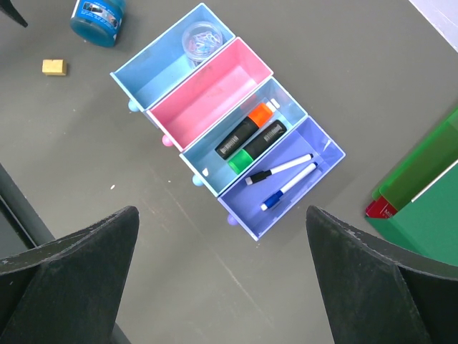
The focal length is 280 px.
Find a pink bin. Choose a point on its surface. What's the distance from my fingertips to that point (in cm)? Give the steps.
Where the fingertips would meet: pixel (221, 212), depth ≈ 14.9 cm
Pink bin: pixel (201, 102), depth ≈ 44.9 cm
Forward = object depth − fingertip depth = 44.9 − 14.9 = 30.0 cm
Right of the fingertips ≈ -4.0 cm
Down from the fingertips ≈ -13.6 cm
Distance = √(forward² + right² + down²) = √(30.0² + (-4.0)² + (-13.6)²) = 33.2 cm
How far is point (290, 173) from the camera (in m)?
0.44
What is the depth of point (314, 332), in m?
0.42
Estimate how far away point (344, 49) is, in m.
0.47
